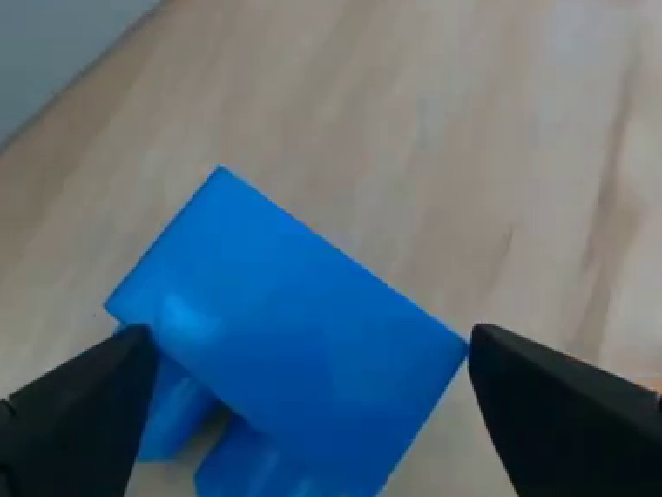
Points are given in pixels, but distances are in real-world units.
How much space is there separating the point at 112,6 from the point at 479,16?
103mm

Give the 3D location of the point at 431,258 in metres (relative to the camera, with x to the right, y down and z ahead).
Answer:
(0.024, 0.003, 0.146)

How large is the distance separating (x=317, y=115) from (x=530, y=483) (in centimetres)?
9.7

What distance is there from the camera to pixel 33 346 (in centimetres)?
11.8

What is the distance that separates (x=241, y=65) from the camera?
147mm

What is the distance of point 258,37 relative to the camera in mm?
150

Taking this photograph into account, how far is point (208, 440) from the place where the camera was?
0.402ft

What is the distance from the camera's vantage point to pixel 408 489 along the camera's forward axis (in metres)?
0.130

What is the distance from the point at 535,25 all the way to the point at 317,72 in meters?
0.068

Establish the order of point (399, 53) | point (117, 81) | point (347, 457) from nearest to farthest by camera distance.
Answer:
point (347, 457)
point (117, 81)
point (399, 53)

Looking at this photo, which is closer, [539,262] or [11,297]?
[11,297]

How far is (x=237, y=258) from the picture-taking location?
0.110 metres

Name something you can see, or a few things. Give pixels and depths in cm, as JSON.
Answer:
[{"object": "blue block", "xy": [284, 361], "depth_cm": 10.8}]

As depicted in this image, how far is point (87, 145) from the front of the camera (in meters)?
0.132

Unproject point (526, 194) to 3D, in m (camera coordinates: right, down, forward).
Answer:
(0.051, -0.014, 0.157)

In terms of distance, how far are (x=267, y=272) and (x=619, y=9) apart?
142mm

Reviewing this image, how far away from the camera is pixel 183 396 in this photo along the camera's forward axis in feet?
0.359

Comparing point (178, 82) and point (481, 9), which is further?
point (481, 9)
